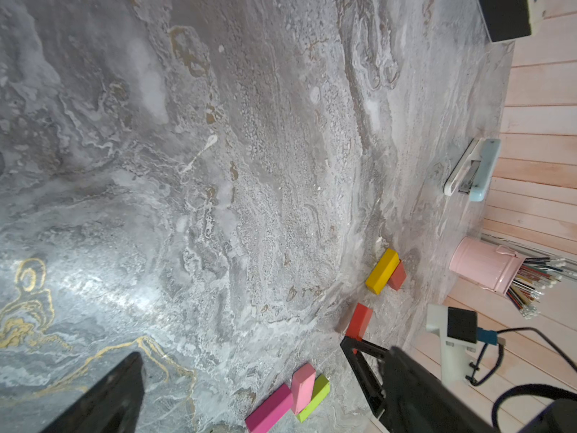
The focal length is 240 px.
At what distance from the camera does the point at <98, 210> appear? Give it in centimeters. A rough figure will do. 11 centimeters, roughly.
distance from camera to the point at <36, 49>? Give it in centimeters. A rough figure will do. 8 centimeters or so.
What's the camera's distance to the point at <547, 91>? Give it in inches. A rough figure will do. About 18 inches from the camera.
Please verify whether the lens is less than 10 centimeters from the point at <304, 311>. No.
